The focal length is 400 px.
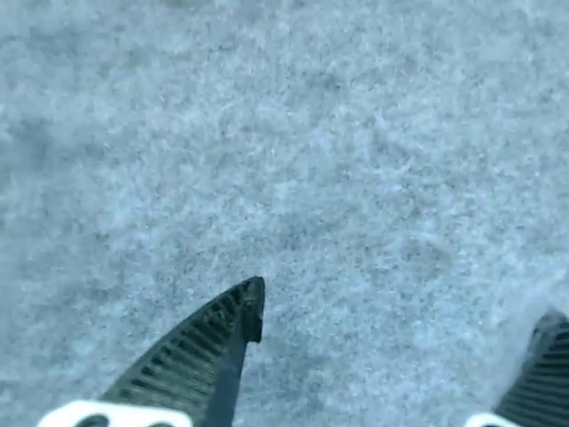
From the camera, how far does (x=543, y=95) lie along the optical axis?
5.62 inches

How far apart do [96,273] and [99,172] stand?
3.5 centimetres

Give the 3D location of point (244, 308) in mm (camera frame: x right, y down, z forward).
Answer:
(-13, 25, 106)

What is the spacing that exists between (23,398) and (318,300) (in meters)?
0.10

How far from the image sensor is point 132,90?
146mm

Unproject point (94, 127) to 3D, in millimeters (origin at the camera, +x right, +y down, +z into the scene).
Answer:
(-72, -31, 144)

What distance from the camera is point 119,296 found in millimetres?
135

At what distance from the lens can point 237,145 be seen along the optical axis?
14.2 cm

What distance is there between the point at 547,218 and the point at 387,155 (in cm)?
5.7

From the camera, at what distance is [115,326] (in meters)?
0.13

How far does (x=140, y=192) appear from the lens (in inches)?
5.52

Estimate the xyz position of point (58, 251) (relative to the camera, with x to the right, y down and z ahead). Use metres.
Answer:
(-0.081, 0.013, 0.138)

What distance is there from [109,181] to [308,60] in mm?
83

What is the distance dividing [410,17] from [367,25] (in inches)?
0.63

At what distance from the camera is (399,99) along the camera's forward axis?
0.14 metres

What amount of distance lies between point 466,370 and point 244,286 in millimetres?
76

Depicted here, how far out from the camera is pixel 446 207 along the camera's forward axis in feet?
0.45

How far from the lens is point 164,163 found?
142 mm
